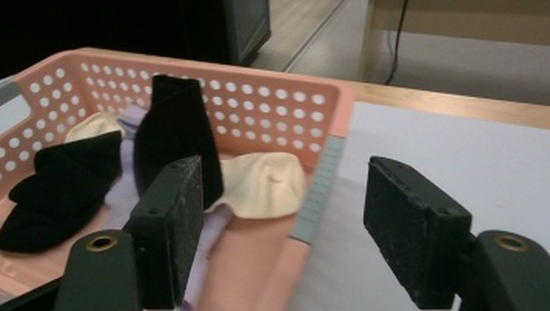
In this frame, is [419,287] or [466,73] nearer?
[419,287]

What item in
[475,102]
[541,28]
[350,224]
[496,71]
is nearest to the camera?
[350,224]

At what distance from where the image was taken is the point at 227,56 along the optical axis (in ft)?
4.932

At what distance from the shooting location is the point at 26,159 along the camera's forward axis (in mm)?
300

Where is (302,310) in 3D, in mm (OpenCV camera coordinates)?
(17, 97, 209)

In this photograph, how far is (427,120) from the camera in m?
0.349

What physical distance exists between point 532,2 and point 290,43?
1.199 meters

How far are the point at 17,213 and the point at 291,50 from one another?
189.3 cm

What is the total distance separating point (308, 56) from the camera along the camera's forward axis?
1.926 meters

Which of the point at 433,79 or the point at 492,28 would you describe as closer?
the point at 492,28

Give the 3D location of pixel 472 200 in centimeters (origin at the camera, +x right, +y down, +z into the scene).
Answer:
(15.5, 3.6, 27.0)

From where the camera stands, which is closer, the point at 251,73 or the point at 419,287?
the point at 419,287

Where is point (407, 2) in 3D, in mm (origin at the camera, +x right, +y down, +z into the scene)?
(487, -565, 1270)

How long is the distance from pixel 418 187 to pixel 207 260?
0.176 meters

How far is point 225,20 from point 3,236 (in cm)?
132.0

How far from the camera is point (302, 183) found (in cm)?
27.6

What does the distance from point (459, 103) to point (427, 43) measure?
6.021 ft

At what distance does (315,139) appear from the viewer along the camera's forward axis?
0.923 feet

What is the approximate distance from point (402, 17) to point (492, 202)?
1218 millimetres

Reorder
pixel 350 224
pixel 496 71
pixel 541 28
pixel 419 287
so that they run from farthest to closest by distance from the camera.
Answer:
1. pixel 496 71
2. pixel 541 28
3. pixel 350 224
4. pixel 419 287

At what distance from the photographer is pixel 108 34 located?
4.463ft

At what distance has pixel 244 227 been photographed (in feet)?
0.829

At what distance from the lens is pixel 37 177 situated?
0.907 ft
